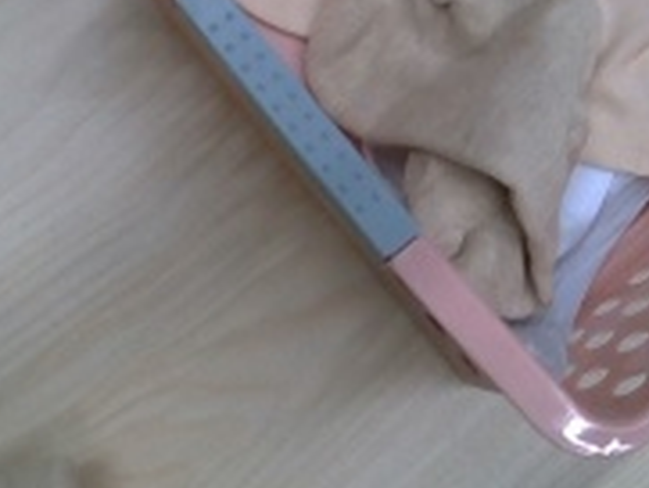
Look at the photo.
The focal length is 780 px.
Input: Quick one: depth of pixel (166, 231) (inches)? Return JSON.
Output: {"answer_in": 10.0}
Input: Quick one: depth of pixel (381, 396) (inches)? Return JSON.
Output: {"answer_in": 10.2}
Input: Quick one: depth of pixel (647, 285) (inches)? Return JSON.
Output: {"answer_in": 9.7}
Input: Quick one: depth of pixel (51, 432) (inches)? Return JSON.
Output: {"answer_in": 9.4}
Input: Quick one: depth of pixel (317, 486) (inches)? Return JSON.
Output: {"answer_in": 9.9}
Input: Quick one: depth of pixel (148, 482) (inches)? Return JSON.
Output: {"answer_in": 9.6}
